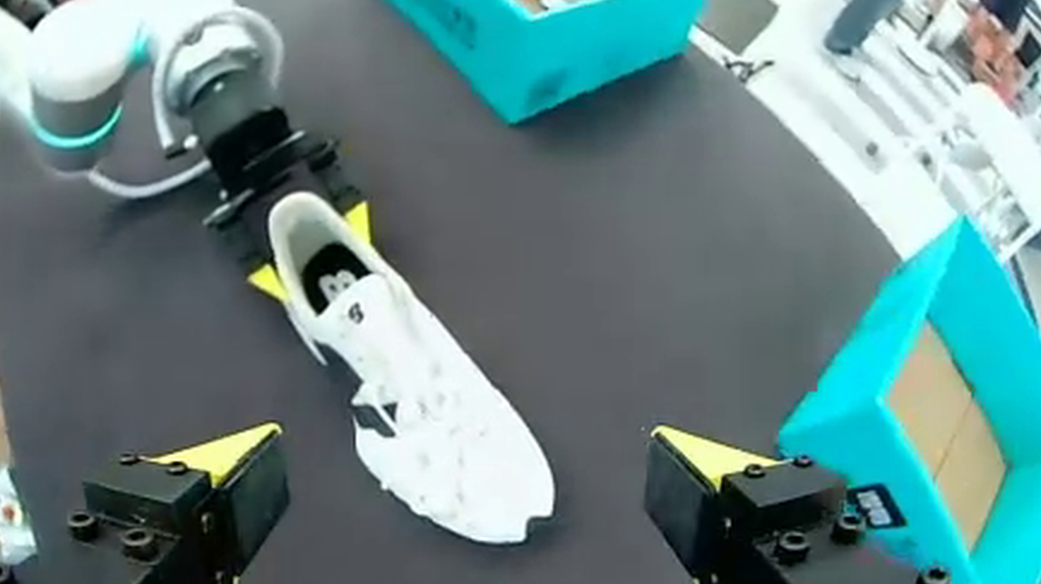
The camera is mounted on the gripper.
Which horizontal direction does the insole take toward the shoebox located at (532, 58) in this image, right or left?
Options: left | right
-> right
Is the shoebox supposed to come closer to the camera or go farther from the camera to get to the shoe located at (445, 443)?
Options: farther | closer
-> closer
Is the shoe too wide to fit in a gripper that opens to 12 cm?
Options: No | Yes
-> No
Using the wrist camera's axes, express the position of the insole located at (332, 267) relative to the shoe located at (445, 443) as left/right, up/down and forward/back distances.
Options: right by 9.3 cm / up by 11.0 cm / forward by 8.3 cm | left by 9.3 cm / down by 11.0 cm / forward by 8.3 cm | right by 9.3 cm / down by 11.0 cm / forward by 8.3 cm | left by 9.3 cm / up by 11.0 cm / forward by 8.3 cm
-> left by 9.3 cm / up by 11.0 cm / forward by 8.3 cm
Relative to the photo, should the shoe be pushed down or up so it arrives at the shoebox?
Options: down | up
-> up
